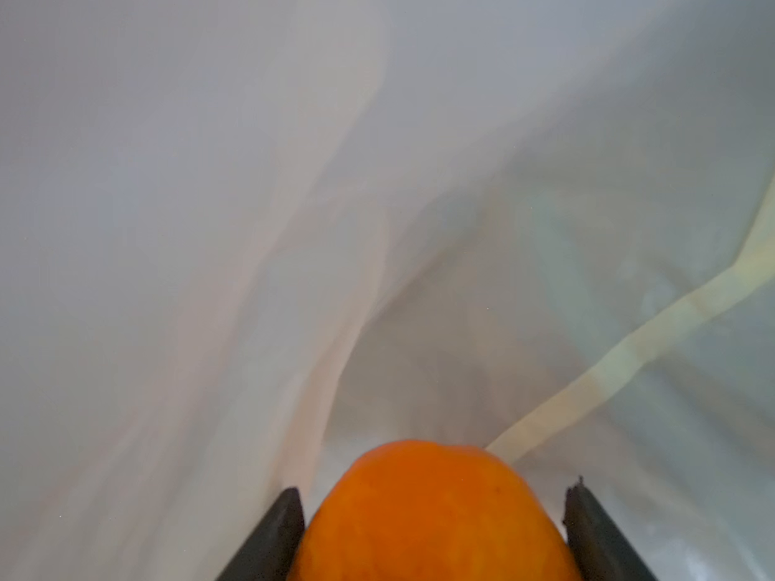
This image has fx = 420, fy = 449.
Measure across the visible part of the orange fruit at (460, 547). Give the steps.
Actual size: about 4.6 cm
Edges: (299, 547), (567, 547)
Size in the image = 567 - 299 = 268 px
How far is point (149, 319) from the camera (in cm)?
19.5
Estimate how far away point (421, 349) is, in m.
0.142
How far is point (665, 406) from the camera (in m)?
0.114
